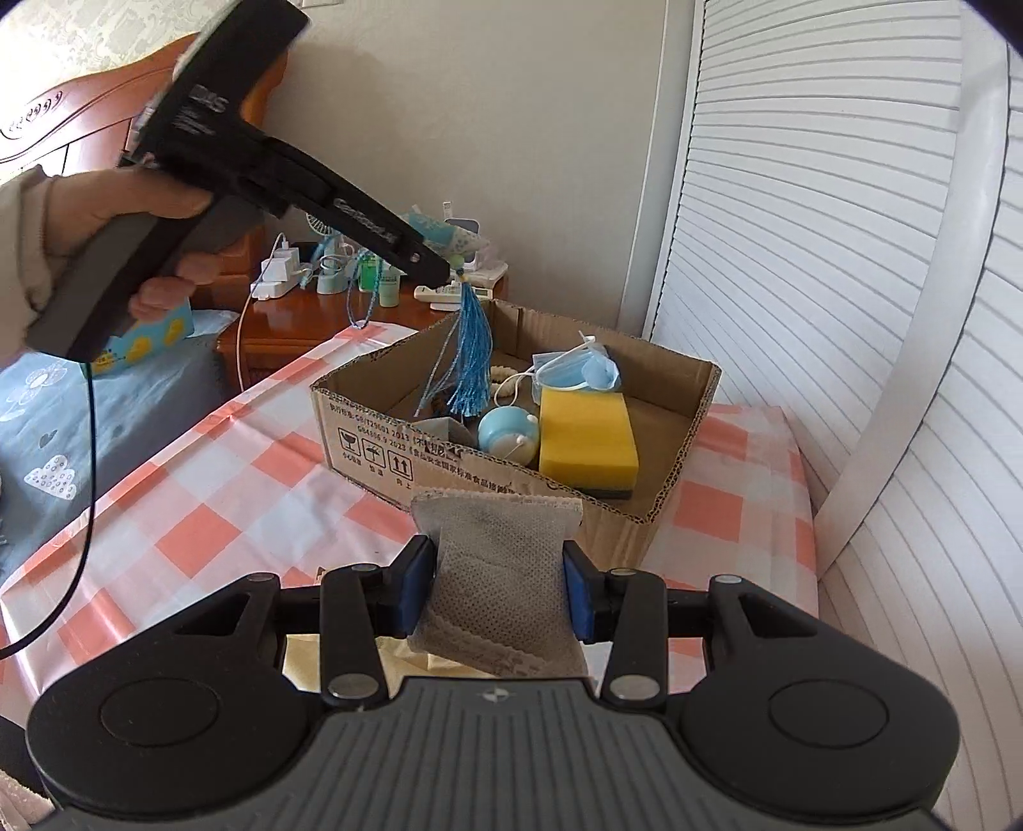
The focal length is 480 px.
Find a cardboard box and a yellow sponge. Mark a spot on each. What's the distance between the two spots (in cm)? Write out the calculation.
Cardboard box: at (389, 379), depth: about 40.8 cm
Yellow sponge: at (587, 445), depth: about 33.6 cm
Gap in the image plane: about 16.8 cm
Depth gap = 40.8 - 33.6 = 7.2 cm
Total distance = sqrt(gap in the image plane^2 + depth gap^2) = sqrt(16.8^2 + 7.2^2) = 18.3 cm
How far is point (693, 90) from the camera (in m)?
0.700
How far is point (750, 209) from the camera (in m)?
0.564
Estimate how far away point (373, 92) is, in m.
0.785
